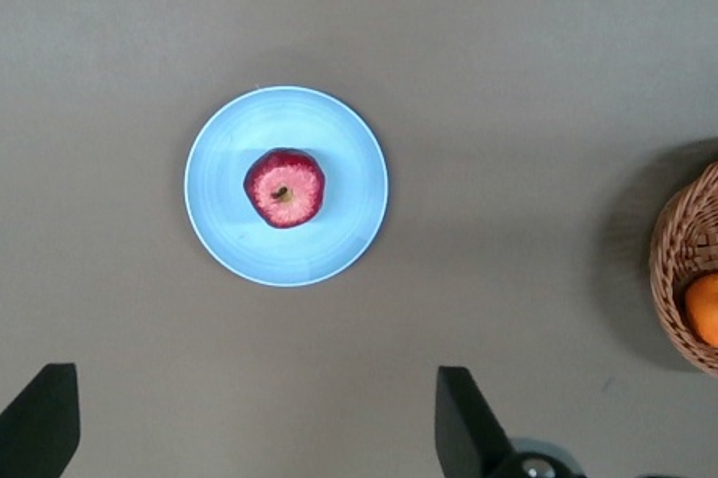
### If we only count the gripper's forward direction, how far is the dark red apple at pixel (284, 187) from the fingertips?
The approach depth from the fingertips to the dark red apple at pixel (284, 187) is about 37.1 centimetres.

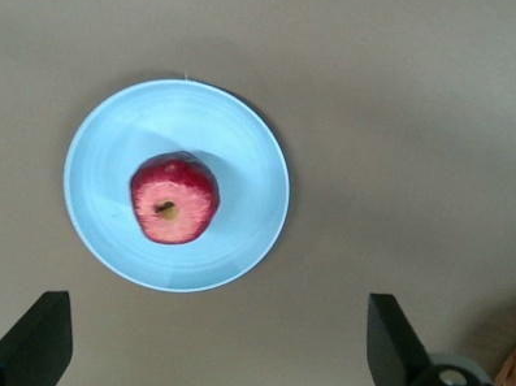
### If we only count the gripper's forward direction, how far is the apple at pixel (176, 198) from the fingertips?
The approach depth from the fingertips to the apple at pixel (176, 198) is about 21.8 centimetres.

